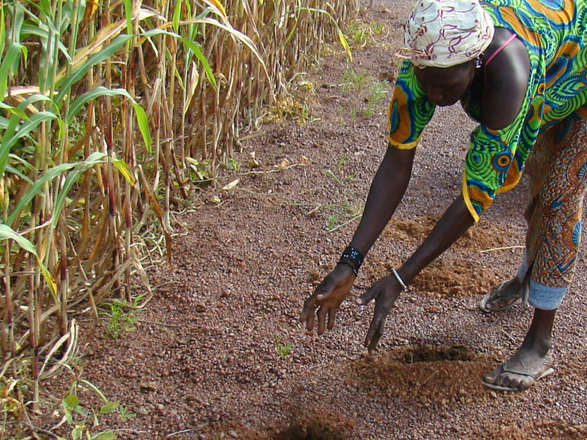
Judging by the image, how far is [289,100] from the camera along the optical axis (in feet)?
14.0

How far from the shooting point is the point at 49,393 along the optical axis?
2132 mm

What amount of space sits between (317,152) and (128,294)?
1.55m

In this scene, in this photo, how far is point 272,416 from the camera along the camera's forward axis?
2.11 meters

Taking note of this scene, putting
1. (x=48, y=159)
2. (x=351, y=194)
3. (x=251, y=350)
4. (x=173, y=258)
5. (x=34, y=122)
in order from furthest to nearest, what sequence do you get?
(x=351, y=194) > (x=173, y=258) > (x=251, y=350) > (x=48, y=159) > (x=34, y=122)

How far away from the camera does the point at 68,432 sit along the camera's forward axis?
201 cm

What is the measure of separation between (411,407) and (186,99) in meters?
1.16

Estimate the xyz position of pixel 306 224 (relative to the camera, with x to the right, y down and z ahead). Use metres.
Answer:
(0.05, 0.02, 3.15)

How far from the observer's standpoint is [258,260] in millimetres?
2878

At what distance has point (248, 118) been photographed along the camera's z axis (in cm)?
401

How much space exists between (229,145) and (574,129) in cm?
194

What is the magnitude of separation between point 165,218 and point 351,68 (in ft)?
8.37

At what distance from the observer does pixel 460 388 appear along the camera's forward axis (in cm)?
219

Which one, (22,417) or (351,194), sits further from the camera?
(351,194)

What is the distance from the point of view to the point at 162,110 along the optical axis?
2596 mm

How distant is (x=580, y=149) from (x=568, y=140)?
0.04 meters

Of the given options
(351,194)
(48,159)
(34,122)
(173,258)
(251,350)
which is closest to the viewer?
(34,122)

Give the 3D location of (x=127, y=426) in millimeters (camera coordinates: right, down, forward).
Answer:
(-403, 508, 2063)

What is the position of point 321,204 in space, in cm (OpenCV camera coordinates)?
(11, -6, 331)

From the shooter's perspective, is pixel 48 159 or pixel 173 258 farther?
pixel 173 258

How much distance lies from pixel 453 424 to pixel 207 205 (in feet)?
5.08

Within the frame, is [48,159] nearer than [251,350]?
Yes

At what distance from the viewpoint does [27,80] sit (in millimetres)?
2444
